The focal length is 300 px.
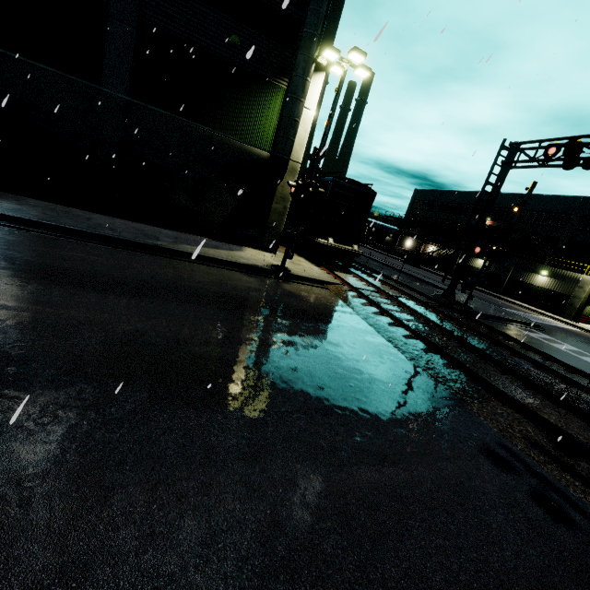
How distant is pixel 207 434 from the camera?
3.59m

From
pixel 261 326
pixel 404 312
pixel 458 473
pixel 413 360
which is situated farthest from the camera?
pixel 404 312

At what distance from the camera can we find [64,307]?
17.8 feet

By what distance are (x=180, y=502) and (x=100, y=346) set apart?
2.96m

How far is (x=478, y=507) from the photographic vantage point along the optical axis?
3723mm

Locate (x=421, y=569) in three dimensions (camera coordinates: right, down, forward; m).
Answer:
(1.20, 2.60, 2.80)

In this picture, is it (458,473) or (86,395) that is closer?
(86,395)

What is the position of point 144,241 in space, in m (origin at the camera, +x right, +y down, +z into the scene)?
(-5.42, -1.91, 10.61)

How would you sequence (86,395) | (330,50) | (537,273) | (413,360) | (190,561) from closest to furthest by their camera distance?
(190,561) < (86,395) < (413,360) < (330,50) < (537,273)

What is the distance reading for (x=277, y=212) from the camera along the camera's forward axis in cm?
1595

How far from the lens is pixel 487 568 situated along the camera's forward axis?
2.99m

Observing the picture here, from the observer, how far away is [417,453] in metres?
4.37

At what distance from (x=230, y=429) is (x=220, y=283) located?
6305 millimetres

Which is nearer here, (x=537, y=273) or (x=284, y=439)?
(x=284, y=439)

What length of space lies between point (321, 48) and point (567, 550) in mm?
18113

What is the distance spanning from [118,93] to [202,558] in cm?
1561

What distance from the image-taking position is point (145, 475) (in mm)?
2896

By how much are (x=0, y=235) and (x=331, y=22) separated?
15.7m

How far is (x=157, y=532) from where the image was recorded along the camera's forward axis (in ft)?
8.10

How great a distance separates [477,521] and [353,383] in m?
2.70

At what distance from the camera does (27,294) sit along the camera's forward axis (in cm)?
547

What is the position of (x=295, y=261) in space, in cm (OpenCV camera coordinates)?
(3, -187, 1641)

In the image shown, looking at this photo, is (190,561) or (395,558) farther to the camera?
(395,558)
